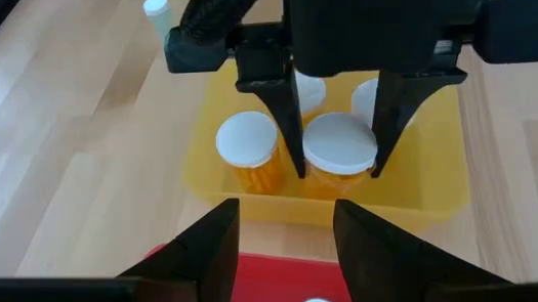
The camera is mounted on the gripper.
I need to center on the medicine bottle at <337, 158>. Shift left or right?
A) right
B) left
A
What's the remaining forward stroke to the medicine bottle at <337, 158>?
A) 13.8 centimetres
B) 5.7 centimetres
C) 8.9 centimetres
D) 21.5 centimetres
C
